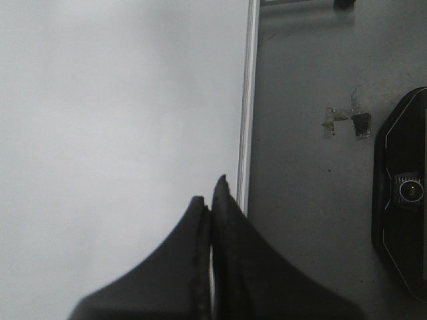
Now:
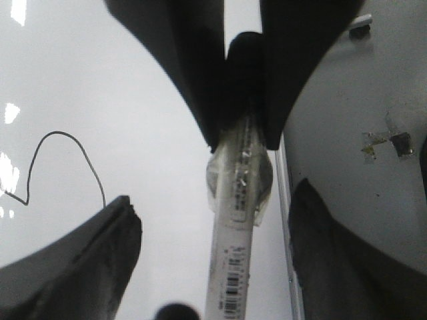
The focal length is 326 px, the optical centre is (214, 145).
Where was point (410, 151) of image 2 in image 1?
[368, 131]
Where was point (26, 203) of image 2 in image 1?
out of view
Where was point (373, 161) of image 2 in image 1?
[332, 136]
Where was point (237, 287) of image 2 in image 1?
moved
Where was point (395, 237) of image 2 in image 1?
[338, 212]
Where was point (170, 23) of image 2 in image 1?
moved
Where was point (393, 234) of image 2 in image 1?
[337, 209]
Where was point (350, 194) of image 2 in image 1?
[303, 166]
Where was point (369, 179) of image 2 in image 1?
[324, 154]
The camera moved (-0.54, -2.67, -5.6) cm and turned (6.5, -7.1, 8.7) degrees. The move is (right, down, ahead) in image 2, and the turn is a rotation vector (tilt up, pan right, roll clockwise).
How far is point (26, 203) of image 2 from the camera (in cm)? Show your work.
In image 1: out of view, so can't triangulate
Depth ~ 30.0 cm
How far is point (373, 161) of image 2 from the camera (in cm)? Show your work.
In image 1: (332, 136)
Lens distortion: small
Without the rotation = (332, 136) rotated by (-6.5, 7.1, -8.7) degrees = (380, 152)
Disparity in y = 152 - 161 = -9 px, too small to triangulate
Depth ~ 102.6 cm
